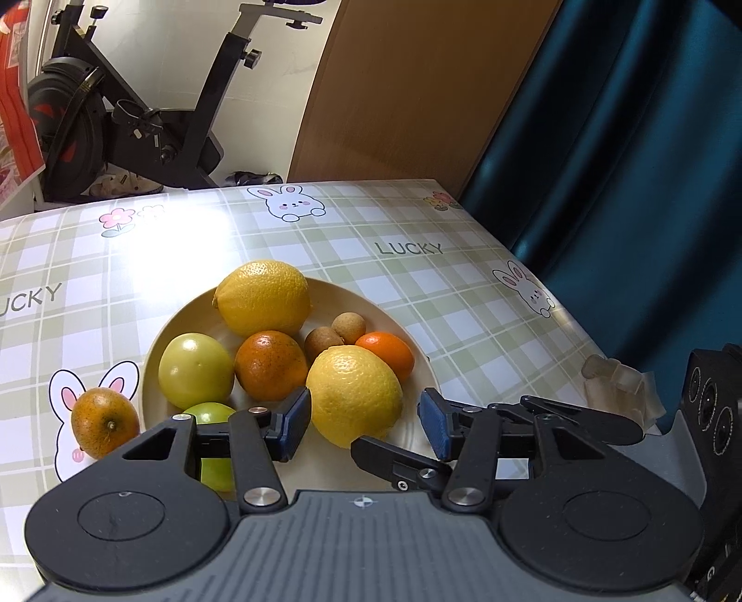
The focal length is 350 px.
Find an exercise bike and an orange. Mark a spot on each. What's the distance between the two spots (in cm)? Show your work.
Exercise bike: pixel (171, 147), depth ≈ 75.6 cm
Orange: pixel (269, 362), depth ≈ 18.8 cm
Gap in the image plane ≈ 66.7 cm
Depth gap = 75.6 − 18.8 = 56.8 cm
Total distance = √(gap in the image plane² + depth gap²) = √(66.7² + 56.8²) = 87.6 cm
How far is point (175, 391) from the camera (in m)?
0.16
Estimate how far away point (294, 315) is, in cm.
21.7
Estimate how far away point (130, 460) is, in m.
0.06
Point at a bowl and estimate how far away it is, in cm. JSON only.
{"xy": [320, 465], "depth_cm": 19.4}
